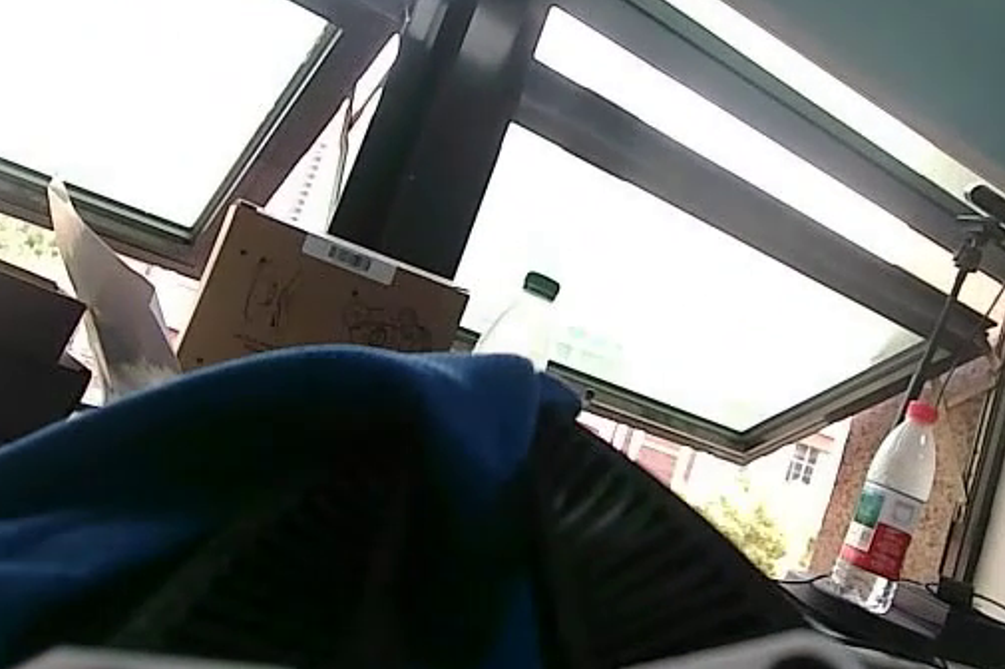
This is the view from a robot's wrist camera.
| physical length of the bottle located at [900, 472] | 23.9 cm. |
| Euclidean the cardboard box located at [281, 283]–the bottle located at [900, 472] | 69.2 cm. |
